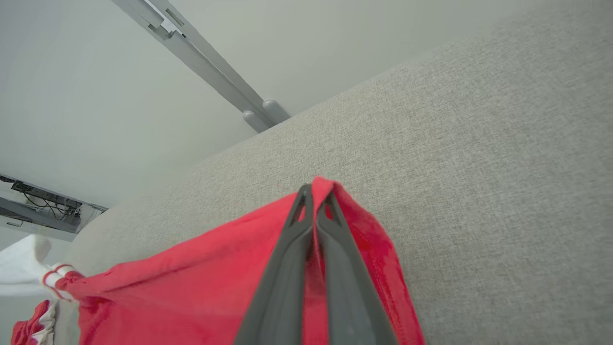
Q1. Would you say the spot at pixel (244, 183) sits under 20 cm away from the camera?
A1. no

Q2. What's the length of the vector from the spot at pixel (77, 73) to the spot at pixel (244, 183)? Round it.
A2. 57 cm

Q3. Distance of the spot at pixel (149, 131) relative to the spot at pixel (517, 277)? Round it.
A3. 83 cm

